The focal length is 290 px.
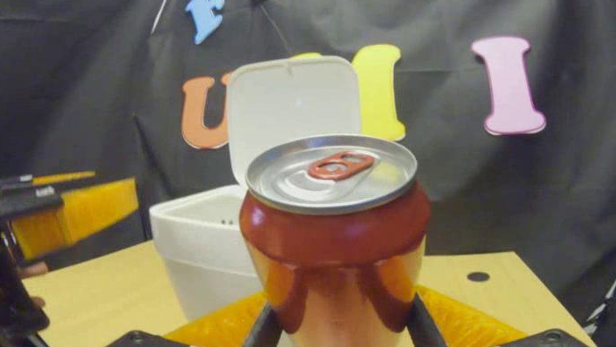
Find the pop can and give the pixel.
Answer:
(334, 246)

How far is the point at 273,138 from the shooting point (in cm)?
40.4

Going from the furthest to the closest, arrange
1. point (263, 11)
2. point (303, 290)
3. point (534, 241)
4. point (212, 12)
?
point (212, 12)
point (263, 11)
point (534, 241)
point (303, 290)

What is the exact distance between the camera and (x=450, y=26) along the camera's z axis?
0.613 m

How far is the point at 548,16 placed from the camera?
434 millimetres

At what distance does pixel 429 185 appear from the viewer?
0.679 metres

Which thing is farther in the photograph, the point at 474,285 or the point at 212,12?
the point at 212,12

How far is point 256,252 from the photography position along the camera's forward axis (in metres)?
0.088

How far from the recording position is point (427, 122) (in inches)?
26.23

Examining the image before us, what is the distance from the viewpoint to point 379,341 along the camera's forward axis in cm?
10.6

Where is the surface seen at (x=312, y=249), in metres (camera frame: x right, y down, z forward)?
(0.001, 0.024, 0.076)

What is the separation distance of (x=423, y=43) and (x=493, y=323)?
2.563 ft

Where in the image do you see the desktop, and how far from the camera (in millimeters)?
(487, 295), 457 millimeters

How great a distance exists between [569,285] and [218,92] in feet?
4.570

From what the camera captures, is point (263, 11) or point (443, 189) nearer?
point (443, 189)

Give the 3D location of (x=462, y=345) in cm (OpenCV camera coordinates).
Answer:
(5.2, 7.3, 7.3)

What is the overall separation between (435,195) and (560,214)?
376mm

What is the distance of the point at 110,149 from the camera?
1049 millimetres

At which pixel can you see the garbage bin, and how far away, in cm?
(202, 246), 21.6 cm

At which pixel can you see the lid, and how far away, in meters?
(294, 103), 0.383 meters

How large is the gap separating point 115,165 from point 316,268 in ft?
4.357
